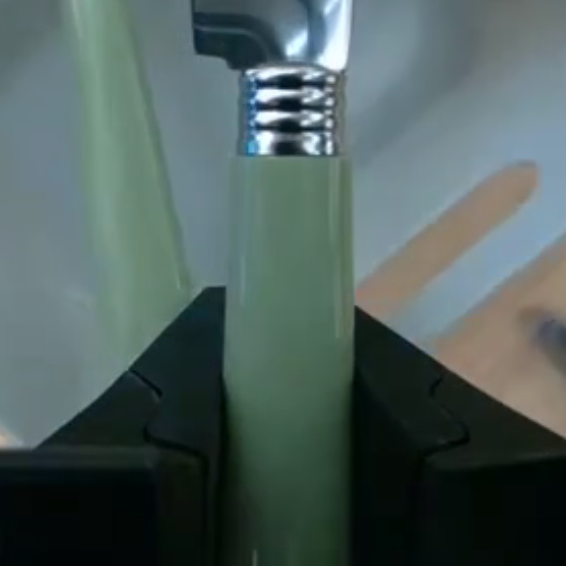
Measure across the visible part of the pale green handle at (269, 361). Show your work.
Actual size ≈ 1.4 cm
Opposite edges: (224, 361), (351, 361)
Size in pixels = 351 − 224 = 127 px
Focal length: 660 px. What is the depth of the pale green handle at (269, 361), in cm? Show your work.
Depth = focal length × actual size / size in pixels = 660 × 1.4 / 127 = 7.3 cm
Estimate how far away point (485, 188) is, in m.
0.184
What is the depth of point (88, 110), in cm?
11.8
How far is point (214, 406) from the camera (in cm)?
6.7
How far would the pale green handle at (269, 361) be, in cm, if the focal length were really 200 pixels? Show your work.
Depth = focal length × actual size / size in pixels = 200 × 1.4 / 127 = 2.2 cm
